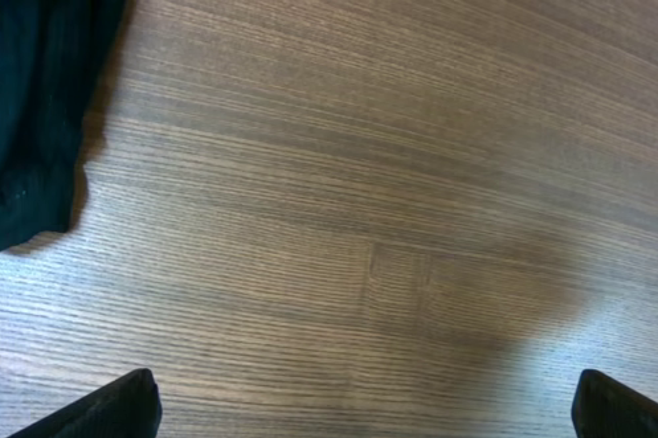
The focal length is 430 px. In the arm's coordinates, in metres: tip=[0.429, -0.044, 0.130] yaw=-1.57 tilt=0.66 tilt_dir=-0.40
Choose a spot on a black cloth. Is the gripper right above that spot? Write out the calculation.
Black cloth: pixel (12, 119)
Spot straight below the gripper: (290, 337)
Offset right in the picture ≈ -0.118 m
Offset up in the picture ≈ 0.089 m
Picture right, in the arm's axes = (cos(yaw), sin(yaw)) = (cos(-1.57), sin(-1.57)) = (0.001, -1.000)
Picture up, in the arm's axes = (-sin(yaw), cos(yaw)) = (1.000, 0.001)
Move = offset right * picture right + offset up * picture up = -0.118 * (0.001, -1.000) + 0.089 * (1.000, 0.001) = (0.089, 0.118) m
Target = tip + move = (0.429, -0.044) + (0.089, 0.118) = (0.518, 0.074) m
Distance to move = sqrt(0.089^2 + 0.118^2) = 0.148 m
Lined up (within 0.02 m)? 0.148 >= 0.02, so no
